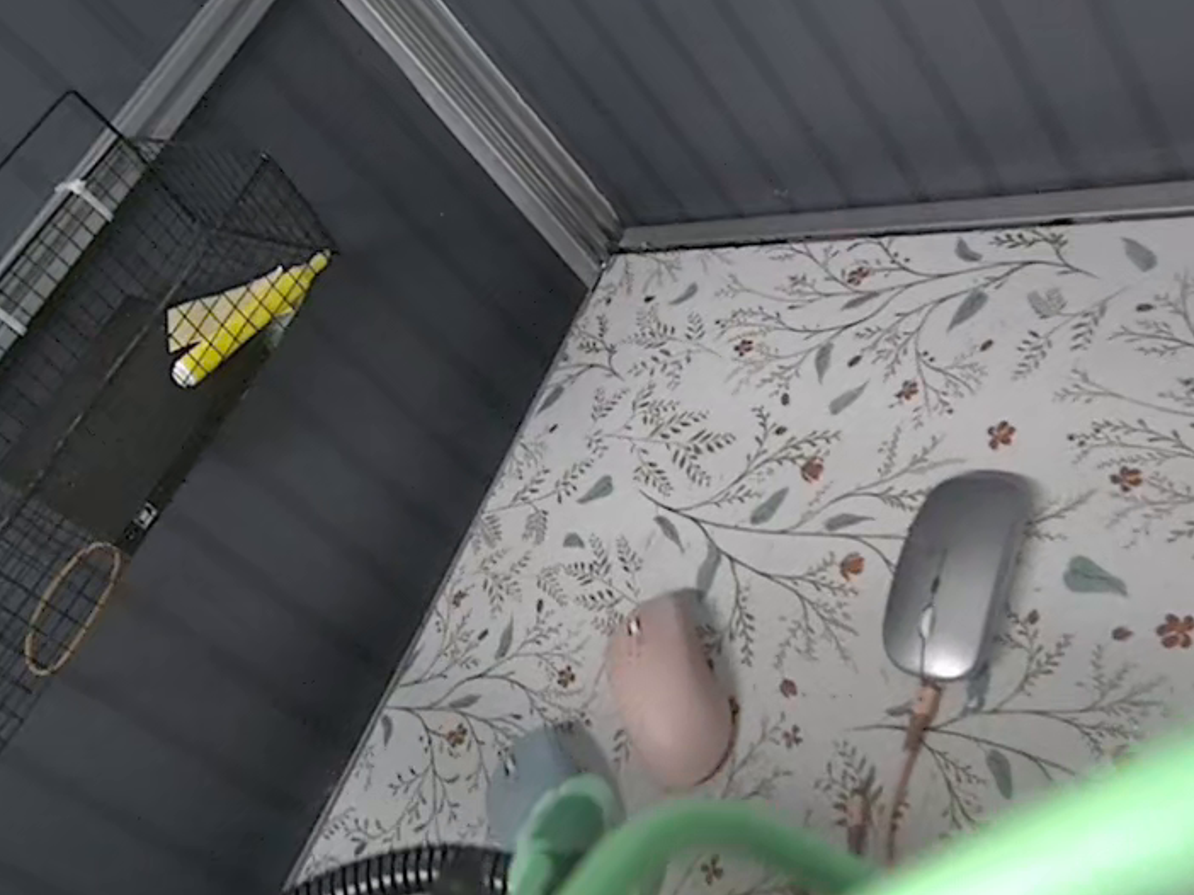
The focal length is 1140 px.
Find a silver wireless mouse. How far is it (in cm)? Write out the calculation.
Pixel: (953, 569)
Edge pixels: (922, 678), (983, 472)
Size in pixels = sqrt((983 - 922)^2 + (678 - 472)^2) = 215 px
Real size ≈ 11.0 cm
Distance = focal length * real size / size in pixels = 1140 * 11.0 / 215 = 58.3 cm
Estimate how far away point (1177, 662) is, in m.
0.517
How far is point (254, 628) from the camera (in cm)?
83.9
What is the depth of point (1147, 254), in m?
0.662
